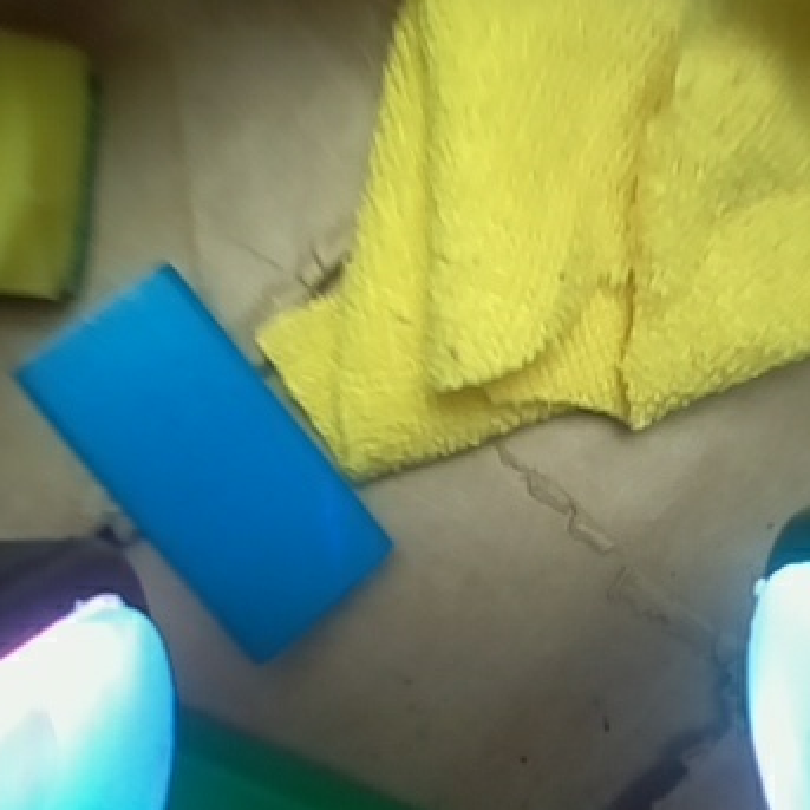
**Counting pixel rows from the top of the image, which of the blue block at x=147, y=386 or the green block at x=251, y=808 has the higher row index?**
The green block.

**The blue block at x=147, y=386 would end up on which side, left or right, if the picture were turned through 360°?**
Left.

